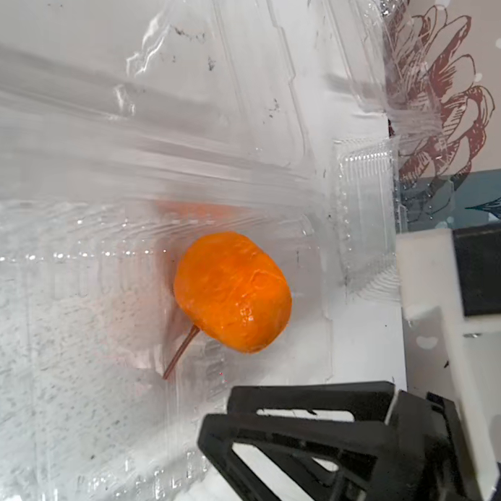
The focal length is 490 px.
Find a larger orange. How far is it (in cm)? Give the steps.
Pixel: (230, 282)
Endpoints: (186, 251), (280, 332)
Apparent size = √((280 − 186)² + (332 − 251)²) = 124 px
Actual size ≈ 5.6 cm
Distance from the camera = focal length × actual size ÷ apparent size = 490 × 5.6 ÷ 124 = 22.1 cm
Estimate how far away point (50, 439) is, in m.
0.19
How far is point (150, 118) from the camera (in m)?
0.24
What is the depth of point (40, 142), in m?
0.19
